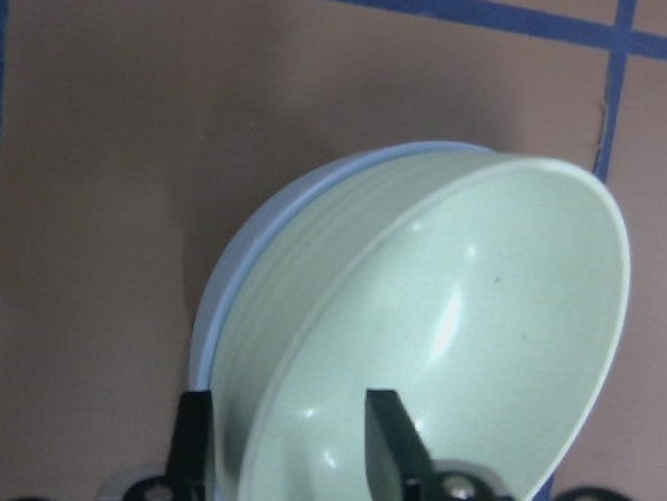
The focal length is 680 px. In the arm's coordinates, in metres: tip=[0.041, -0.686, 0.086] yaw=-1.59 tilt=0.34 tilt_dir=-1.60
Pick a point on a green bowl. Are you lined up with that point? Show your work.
Green bowl: at (455, 280)
Where the gripper would land: (204, 337)
Offset right in the picture ≈ 0.086 m
Offset up in the picture ≈ 0.016 m
Picture right, in the arm's axes = (cos(yaw), sin(yaw)) = (cos(-1.59), sin(-1.59)) = (-0.019, -1.000)
Picture up, in the arm's axes = (-sin(yaw), cos(yaw)) = (1.000, -0.019)
Move = offset right × picture right + offset up × picture up = 0.086 × (-0.019, -1.000) + 0.016 × (1.000, -0.019) = (0.014, -0.086) m
Goal = tip + move = (0.041, -0.686) + (0.014, -0.086) = (0.055, -0.772) m
Distance to move = √(0.014² + (-0.086)²) = 0.087 m
Lined up (within 0.02 m)? 0.087 ≥ 0.02, so no
